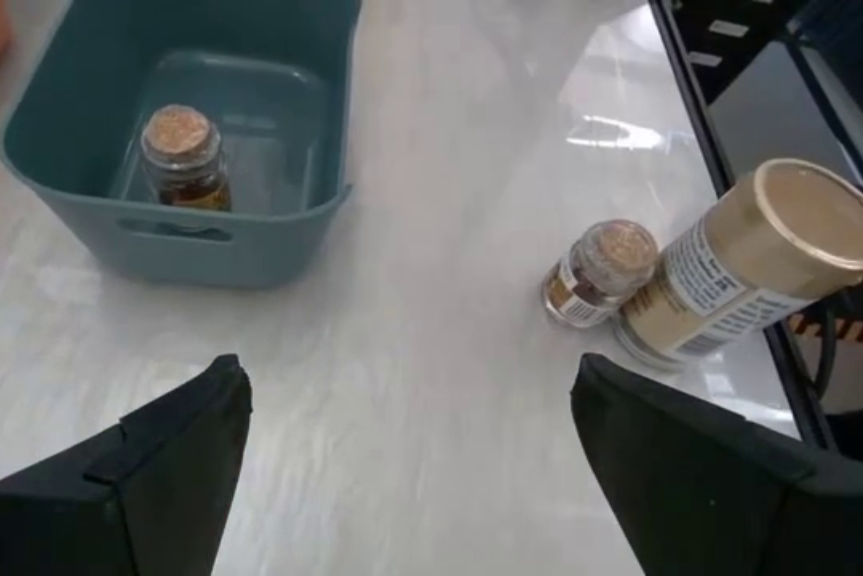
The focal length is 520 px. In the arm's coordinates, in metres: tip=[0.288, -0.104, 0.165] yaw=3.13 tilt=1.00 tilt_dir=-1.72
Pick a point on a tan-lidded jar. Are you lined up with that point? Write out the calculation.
Tan-lidded jar: pixel (775, 248)
Where the gripper would land if lowered vertically: (322, 531)
Offset right in the picture: about 0.164 m
Offset up in the picture: about 0.086 m
Picture right, in the arm's axes = (cos(yaw), sin(yaw)) = (cos(3.13), sin(3.13)) = (-1.000, 0.012)
Picture up, in the arm's axes = (-sin(yaw), cos(yaw)) = (-0.012, -1.000)
Move = offset right * picture right + offset up * picture up = 0.164 * (-1.000, 0.012) + 0.086 * (-0.012, -1.000) = (-0.165, -0.084) m
Goal = tip + move = (0.288, -0.104) + (-0.165, -0.084) = (0.123, -0.188) m
Distance to move = sqrt((-0.165)^2 + (-0.084)^2) = 0.185 m
Lined up (within 0.02 m)? 0.185 >= 0.02, so no
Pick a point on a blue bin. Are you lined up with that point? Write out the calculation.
Blue bin: pixel (246, 58)
Where the gripper would land if lowered vertically: (322, 531)
Offset right in the picture: about -0.069 m
Offset up in the picture: about 0.285 m
Picture right, in the arm's axes = (cos(yaw), sin(yaw)) = (cos(3.13), sin(3.13)) = (-1.000, 0.012)
Picture up, in the arm's axes = (-sin(yaw), cos(yaw)) = (-0.012, -1.000)
Move = offset right * picture right + offset up * picture up = -0.069 * (-1.000, 0.012) + 0.285 * (-0.012, -1.000) = (0.066, -0.286) m
Goal = tip + move = (0.288, -0.104) + (0.066, -0.286) = (0.354, -0.390) m
Distance to move = sqrt(0.066^2 + (-0.286)^2) = 0.294 m
Lined up (within 0.02 m)? 0.294 >= 0.02, so no
